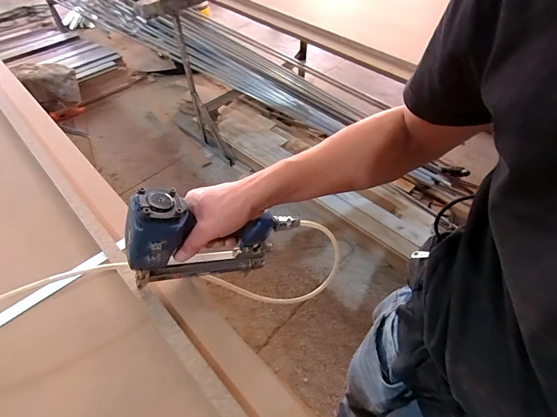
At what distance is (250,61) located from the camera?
2.297m

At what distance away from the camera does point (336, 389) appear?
1.174 metres

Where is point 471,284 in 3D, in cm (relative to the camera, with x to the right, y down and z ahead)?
(20.5, 8.0, 34.1)

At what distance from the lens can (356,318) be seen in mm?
1351

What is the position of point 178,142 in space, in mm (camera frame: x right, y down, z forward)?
(-638, -424, 2103)

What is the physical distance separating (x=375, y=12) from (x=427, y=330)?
61.88 inches

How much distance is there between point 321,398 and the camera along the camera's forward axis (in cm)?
115.7

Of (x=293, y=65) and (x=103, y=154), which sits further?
(x=293, y=65)

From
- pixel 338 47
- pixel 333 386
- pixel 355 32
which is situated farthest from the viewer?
pixel 355 32

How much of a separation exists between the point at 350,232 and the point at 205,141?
3.492ft

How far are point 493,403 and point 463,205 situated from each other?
1553mm

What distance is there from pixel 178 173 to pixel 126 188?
29.1 cm

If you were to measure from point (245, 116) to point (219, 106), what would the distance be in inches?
7.15

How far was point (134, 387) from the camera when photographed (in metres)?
0.441

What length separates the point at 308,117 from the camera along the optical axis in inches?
80.49

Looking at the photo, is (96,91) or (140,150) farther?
(96,91)

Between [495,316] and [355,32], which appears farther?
[355,32]

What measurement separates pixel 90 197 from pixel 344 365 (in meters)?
1.050

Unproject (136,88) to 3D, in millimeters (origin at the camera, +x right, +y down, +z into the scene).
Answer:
(-1062, -905, 2471)

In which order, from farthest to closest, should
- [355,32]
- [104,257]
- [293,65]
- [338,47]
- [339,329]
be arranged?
[293,65] → [355,32] → [339,329] → [338,47] → [104,257]

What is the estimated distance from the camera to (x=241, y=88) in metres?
2.101

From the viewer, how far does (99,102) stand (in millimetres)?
2318

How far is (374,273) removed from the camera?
4.887 ft
